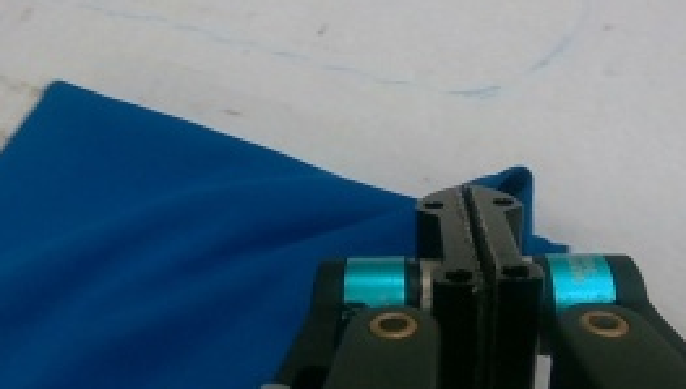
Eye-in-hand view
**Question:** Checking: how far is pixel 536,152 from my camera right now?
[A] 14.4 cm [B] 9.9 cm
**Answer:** A

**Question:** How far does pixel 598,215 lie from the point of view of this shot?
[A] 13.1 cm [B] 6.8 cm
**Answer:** A

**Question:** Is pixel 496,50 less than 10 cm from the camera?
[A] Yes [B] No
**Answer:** B

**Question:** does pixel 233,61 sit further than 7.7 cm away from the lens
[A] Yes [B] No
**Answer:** A

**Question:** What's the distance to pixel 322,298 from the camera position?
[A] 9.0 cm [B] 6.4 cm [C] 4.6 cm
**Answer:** A

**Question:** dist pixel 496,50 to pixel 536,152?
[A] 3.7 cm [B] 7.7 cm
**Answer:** A

